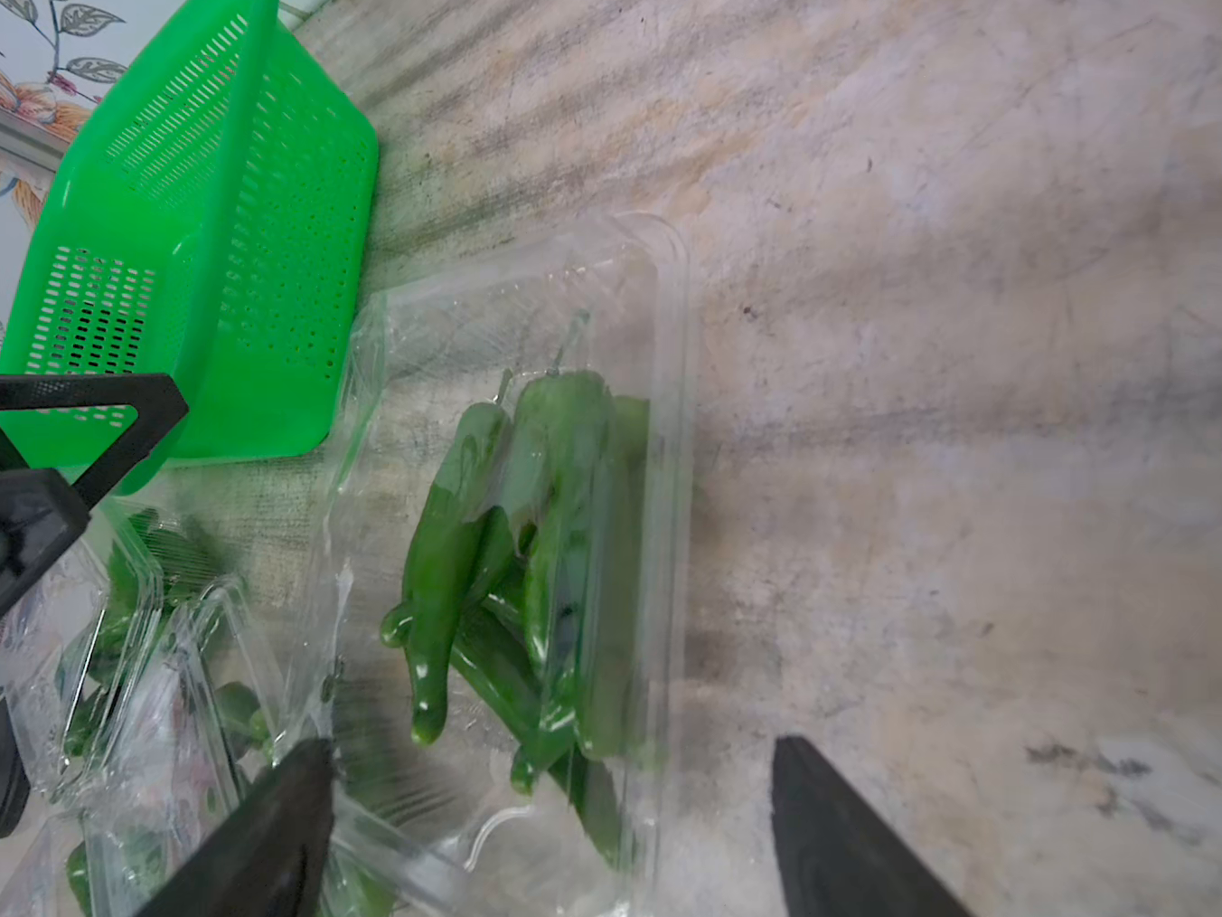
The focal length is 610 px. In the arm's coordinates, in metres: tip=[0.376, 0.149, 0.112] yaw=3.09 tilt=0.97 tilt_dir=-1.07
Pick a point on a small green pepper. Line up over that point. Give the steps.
Small green pepper: pixel (446, 534)
Spot straight below the gripper: (774, 726)
Offset right in the image ≈ -0.071 m
Offset up in the image ≈ 0.049 m
Image right, in the arm's axes = (cos(yaw), sin(yaw)) = (cos(3.09), sin(3.09)) = (-0.999, 0.052)
Image up, in the arm's axes = (-sin(yaw), cos(yaw)) = (-0.052, -0.999)
Move = offset right * image right + offset up * image up = -0.071 * (-0.999, 0.052) + 0.049 * (-0.052, -0.999) = (0.068, -0.053) m
New position = tip + move = (0.376, 0.149) + (0.068, -0.053) = (0.444, 0.096) m
Distance to move = sqrt(0.068^2 + (-0.053)^2) = 0.086 m
Lined up already (within 0.02 m)? 0.086 >= 0.02, so no
